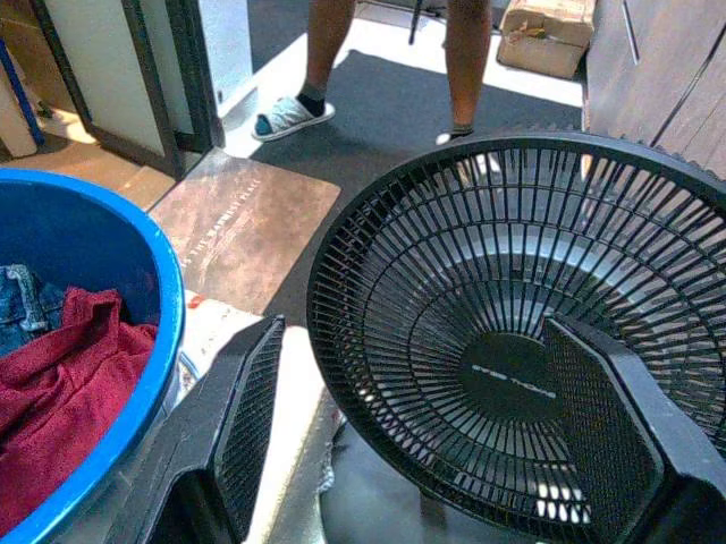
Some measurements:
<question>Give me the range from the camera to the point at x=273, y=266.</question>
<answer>1.000 m</answer>
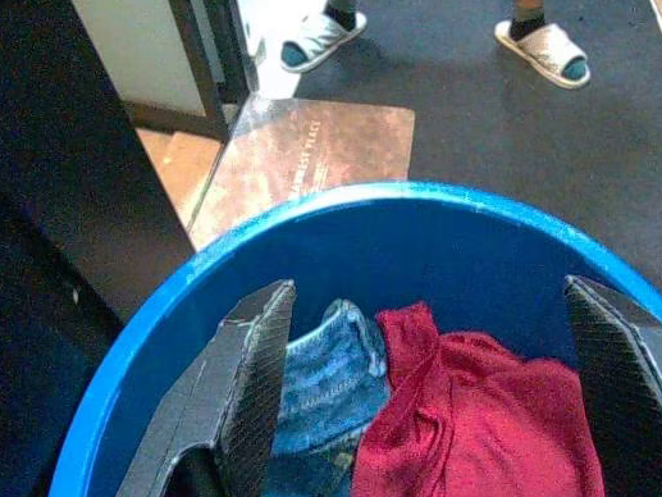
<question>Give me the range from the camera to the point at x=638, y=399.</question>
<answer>0.077 m</answer>
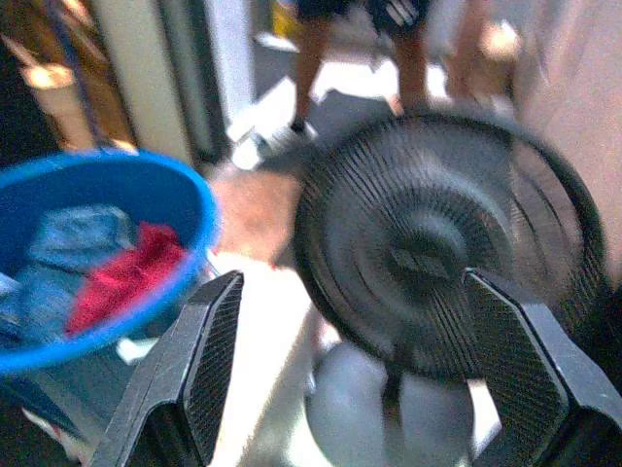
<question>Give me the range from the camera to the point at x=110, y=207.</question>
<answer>0.563 m</answer>
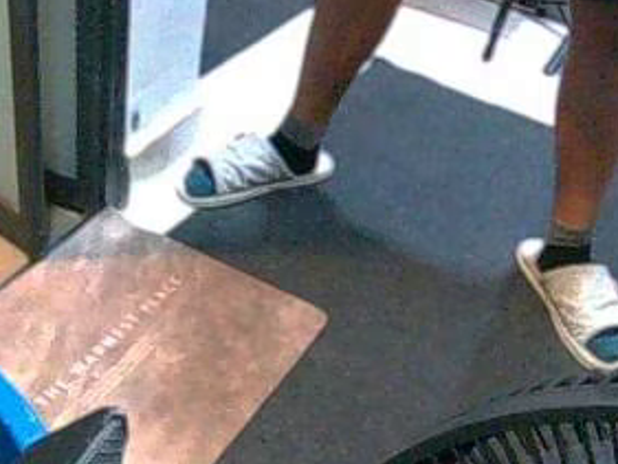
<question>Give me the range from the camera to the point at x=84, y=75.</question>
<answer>1.169 m</answer>
